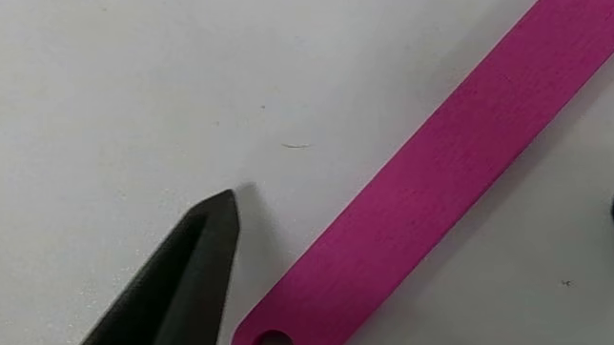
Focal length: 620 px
Where along the depth axis is the loose pink strip seen at [462, 146], counting from the camera (centimetres)? -> approximately 11.9 centimeters
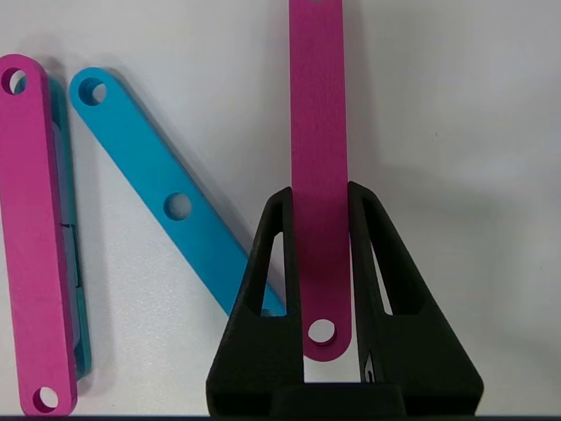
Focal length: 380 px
Where along the depth axis is the blue strip seen at [158, 186], counting from the camera (centimetres)? -> approximately 13.6 centimeters
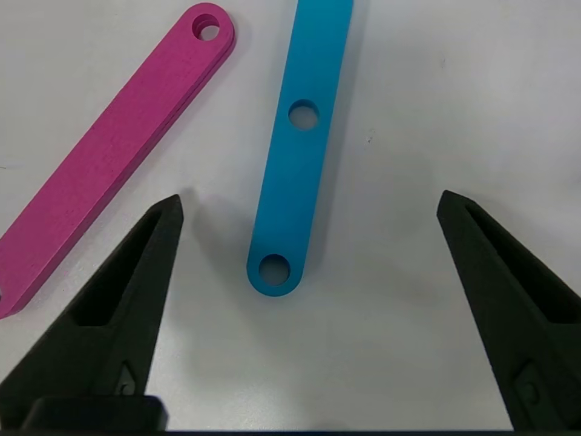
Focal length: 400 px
Where along the depth axis is the loose blue strip seen at [295, 158], counting from the camera (centimetres)? -> approximately 12.7 centimeters
